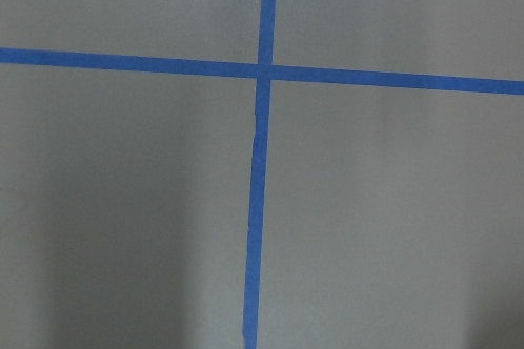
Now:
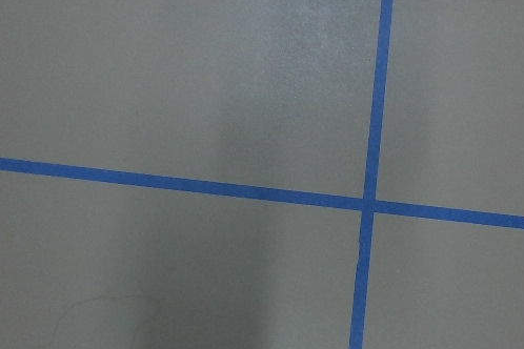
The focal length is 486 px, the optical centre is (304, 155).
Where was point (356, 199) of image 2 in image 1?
[251, 65]
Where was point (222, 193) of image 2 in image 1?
[89, 66]
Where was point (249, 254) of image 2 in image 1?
[128, 135]
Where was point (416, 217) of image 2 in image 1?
[319, 82]
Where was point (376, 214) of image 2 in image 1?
[273, 82]
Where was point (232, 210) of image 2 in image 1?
[102, 86]
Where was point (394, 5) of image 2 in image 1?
out of view
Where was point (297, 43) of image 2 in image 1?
out of view
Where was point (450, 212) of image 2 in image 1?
[359, 76]
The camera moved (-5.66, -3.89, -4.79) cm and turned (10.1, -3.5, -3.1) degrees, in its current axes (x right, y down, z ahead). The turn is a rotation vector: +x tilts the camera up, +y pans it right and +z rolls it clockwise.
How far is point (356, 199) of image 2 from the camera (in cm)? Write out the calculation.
In image 1: (251, 65)
Lens distortion: small
Corrected for the turn = (251, 65) rotated by (-10.1, 3.5, 3.1) degrees = (284, 150)
Disparity in x = 284 − 356 = -72 px
Pixels from centre = 284 − 304 = -20 px
Depth = (focal length × move right − pixels from centre × move ahead) / disparity = (486 × (-5.66) − (-20) × (-4.79)) / (-72) = (-2750.76 − 95.8) / (-72) = -2846.56 / (-72) = 39.5 cm
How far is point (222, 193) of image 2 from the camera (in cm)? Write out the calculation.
In image 1: (89, 66)
Lens distortion: small
Corrected for the turn = (89, 66) rotated by (-10.1, 3.5, 3.1) degrees = (130, 144)
Disparity in x = 130 − 222 = -92 px
Pixels from centre = 130 − 304 = -174 px
Depth = (focal length × move right − pixels from centre × move ahead) / disparity = (486 × (-5.66) − (-174) × (-4.79)) / (-92) = (-2750.76 − 833.46) / (-92) = -3584.22 / (-92) = 39.0 cm
